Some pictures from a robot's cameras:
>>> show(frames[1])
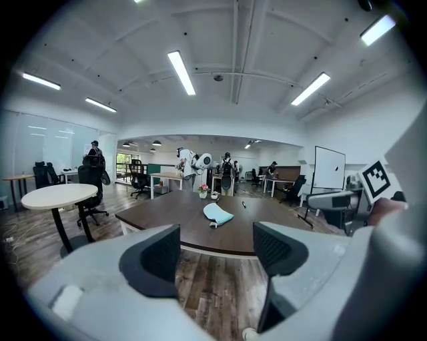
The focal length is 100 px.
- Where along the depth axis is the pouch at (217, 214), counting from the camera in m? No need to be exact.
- 0.6 metres
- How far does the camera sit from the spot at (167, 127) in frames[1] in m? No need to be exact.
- 3.2 metres
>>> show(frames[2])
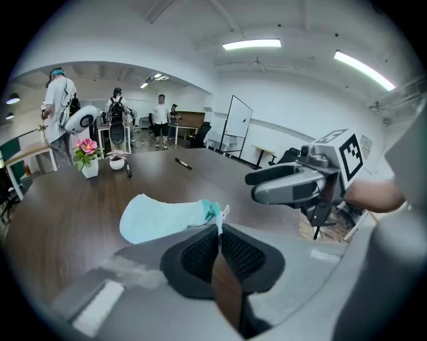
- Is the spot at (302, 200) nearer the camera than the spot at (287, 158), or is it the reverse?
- The spot at (302, 200)
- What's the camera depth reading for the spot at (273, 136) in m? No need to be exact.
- 2.4 metres
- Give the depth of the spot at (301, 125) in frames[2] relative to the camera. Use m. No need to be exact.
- 1.9 metres
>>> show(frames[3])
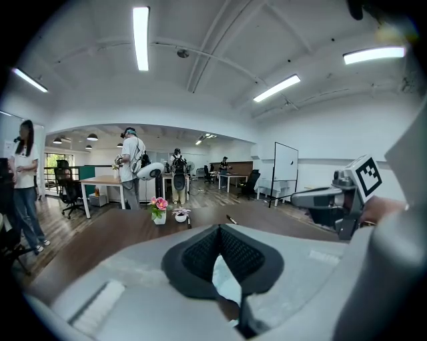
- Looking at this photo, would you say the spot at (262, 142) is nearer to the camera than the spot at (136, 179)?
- No
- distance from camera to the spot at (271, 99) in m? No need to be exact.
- 2.3 metres
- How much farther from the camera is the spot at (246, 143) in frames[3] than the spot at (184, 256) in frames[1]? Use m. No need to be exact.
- 3.4 metres
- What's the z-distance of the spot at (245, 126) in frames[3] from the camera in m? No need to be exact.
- 3.3 metres
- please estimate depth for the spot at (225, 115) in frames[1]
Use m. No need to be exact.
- 3.0 metres
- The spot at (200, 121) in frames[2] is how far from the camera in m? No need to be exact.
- 3.6 metres
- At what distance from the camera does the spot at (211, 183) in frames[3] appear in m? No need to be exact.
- 5.3 metres
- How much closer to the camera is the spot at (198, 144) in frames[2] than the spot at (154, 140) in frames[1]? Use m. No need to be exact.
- 1.1 metres
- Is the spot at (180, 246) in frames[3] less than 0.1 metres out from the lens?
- Yes
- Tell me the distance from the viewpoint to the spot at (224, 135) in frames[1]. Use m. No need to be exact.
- 3.1 metres
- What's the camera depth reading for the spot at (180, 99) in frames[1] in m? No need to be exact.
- 3.1 metres
